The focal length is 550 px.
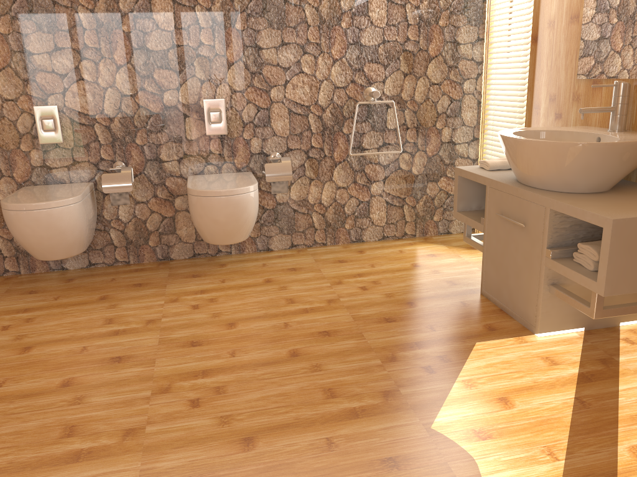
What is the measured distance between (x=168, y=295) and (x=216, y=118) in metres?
1.04

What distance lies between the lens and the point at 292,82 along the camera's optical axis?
3159 mm

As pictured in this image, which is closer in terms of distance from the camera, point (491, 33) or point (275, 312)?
point (275, 312)

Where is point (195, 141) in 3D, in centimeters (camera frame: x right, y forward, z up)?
(-70, 314, 55)

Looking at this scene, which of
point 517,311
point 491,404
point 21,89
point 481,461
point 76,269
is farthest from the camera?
point 76,269

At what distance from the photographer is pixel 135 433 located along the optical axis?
66.7 inches

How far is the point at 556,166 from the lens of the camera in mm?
2089

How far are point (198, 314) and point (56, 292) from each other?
88 cm

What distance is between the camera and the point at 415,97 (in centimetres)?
334

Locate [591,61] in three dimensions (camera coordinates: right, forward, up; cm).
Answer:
(123, 248, 80)

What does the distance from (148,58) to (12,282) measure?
1.44 meters

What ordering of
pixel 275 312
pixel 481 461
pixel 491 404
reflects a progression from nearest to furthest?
pixel 481 461 → pixel 491 404 → pixel 275 312

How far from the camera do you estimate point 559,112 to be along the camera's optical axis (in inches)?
108

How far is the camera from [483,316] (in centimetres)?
242

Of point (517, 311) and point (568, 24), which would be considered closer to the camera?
point (517, 311)

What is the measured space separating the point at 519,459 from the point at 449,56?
2.48 metres

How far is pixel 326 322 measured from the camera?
7.92ft

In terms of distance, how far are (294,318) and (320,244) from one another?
105 cm

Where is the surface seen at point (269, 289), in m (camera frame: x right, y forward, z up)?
(-0.25, 2.81, -0.26)

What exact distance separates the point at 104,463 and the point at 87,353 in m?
0.74

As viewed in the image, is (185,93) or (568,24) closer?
(568,24)

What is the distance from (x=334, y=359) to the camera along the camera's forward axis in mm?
2095

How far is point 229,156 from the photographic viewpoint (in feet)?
10.5
